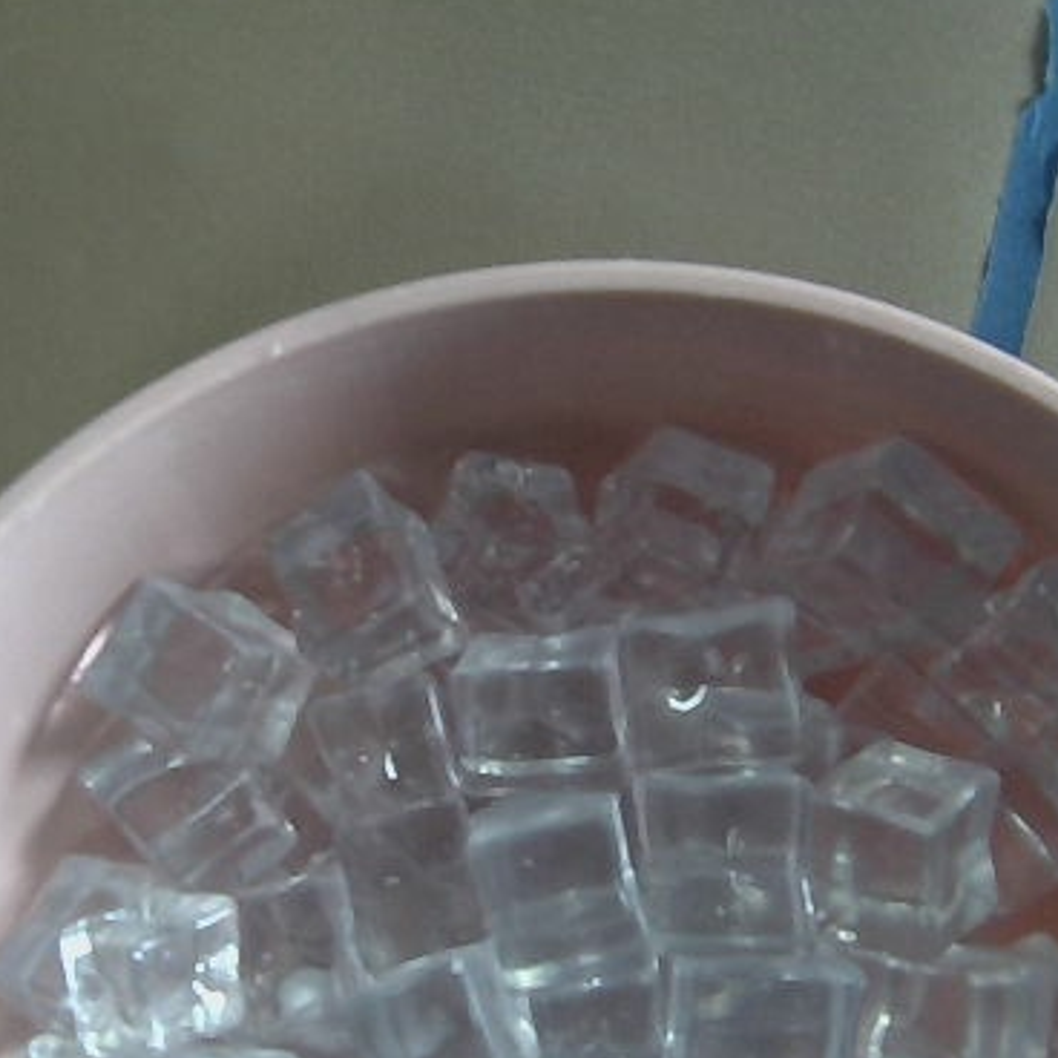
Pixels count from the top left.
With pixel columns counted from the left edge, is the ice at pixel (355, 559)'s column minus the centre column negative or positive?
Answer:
Negative
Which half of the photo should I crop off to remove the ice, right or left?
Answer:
Left
